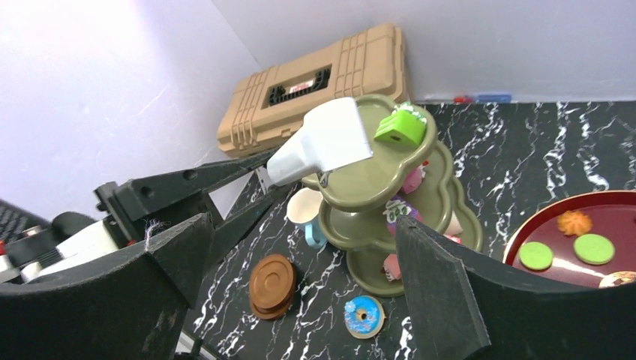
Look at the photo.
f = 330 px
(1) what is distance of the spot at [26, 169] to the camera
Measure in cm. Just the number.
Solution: 60.7
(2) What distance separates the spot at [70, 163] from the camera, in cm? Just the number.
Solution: 65.9
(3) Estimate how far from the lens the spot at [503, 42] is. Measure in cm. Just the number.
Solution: 61.7
